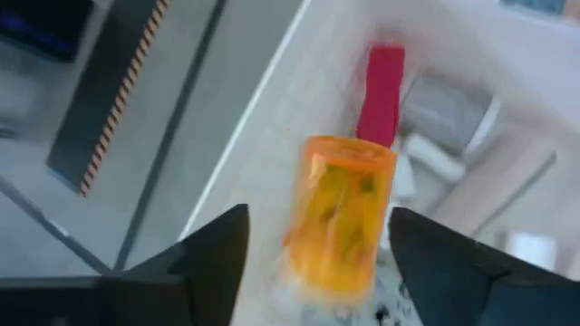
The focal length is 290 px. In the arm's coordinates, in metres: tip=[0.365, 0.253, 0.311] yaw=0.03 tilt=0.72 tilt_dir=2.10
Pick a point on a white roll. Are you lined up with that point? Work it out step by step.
White roll: at (420, 148)
Going straight down, the gripper lands at: (391, 239)
Offset right in the image ≈ 0.045 m
Offset up in the image ≈ 0.108 m
Image right, in the arm's axes = (cos(yaw), sin(yaw)) = (cos(0.03), sin(0.03)) = (1.000, 0.030)
Image up, in the arm's axes = (-sin(yaw), cos(yaw)) = (-0.030, 1.000)
Move = offset right × image right + offset up × image up = 0.045 × (1.000, 0.030) + 0.108 × (-0.030, 1.000) = (0.042, 0.109) m
Target = tip + move = (0.365, 0.253) + (0.042, 0.109) = (0.407, 0.362) m
Distance to move = √(0.042² + 0.109²) = 0.117 m
Lined up (within 0.02 m)? 0.117 ≥ 0.02, so no
